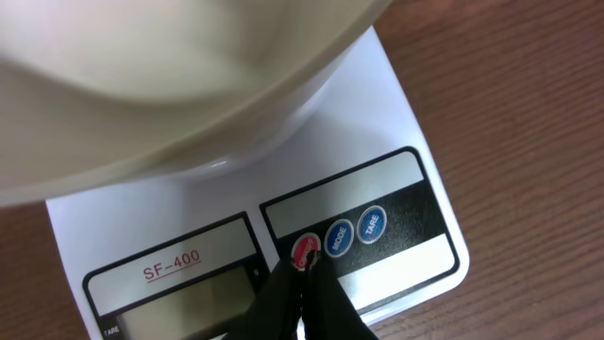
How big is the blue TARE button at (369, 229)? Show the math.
True size ~ 1.5 cm
Edge pixels: (363, 242), (380, 207)
Size in pixels = sqrt((380 - 363)**2 + (242 - 207)**2) = 39 px
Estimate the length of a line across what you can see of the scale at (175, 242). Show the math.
True size ~ 14.8 cm
Edge pixels: (80, 311), (428, 150)
Size in pixels = sqrt((428 - 80)**2 + (311 - 150)**2) = 383 px
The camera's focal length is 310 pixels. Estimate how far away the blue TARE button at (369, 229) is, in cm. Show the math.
Distance from the camera = focal length * true size / size in pixels = 310 * 1.5 / 39 = 11.9 cm
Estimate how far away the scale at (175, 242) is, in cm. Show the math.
Distance from the camera = focal length * true size / size in pixels = 310 * 14.8 / 383 = 12.0 cm
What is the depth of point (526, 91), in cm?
15.1
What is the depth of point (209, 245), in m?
0.12
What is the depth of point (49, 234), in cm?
13.7
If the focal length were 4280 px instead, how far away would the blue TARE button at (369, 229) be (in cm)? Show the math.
Distance from the camera = focal length * true size / size in pixels = 4280 * 1.5 / 39 = 164.6 cm
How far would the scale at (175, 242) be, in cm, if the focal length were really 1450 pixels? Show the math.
Distance from the camera = focal length * true size / size in pixels = 1450 * 14.8 / 383 = 56.0 cm
